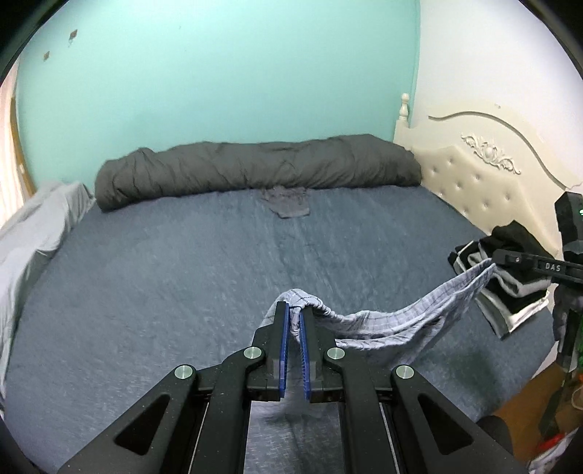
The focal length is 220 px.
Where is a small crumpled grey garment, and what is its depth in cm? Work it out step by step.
Location: (288, 202)
Endpoints: (265, 204), (307, 199)
Size in pixels = √((307 - 265)² + (204 - 199)²) = 42 px
Physical size ≈ 18.4 cm
Distance = focal length × physical size / size in pixels = 220 × 18.4 / 42 = 96.4 cm
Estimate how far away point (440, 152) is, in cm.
91.5
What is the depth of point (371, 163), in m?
1.01
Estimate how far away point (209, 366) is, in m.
0.39
